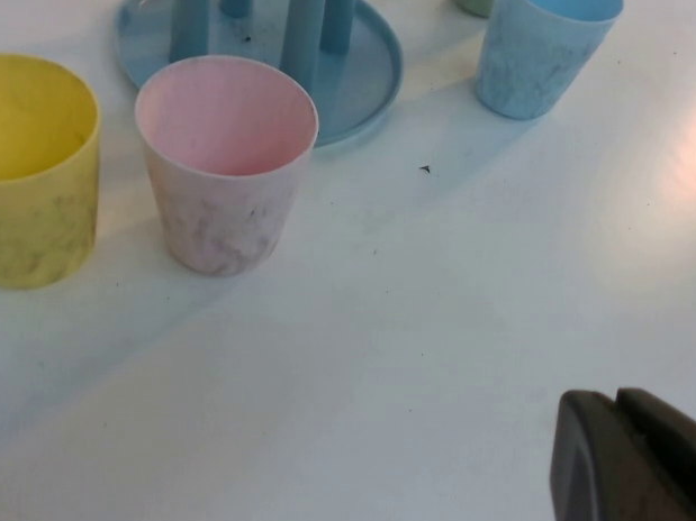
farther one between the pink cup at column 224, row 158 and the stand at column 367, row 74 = The stand
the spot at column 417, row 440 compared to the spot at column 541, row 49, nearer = The spot at column 417, row 440
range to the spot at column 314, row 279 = 364 millimetres
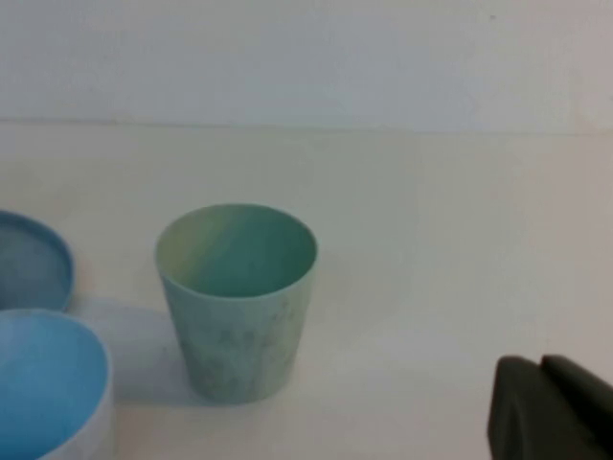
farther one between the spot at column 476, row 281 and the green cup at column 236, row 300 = The spot at column 476, row 281
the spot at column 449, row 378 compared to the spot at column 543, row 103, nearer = The spot at column 449, row 378
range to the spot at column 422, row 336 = 375 millimetres
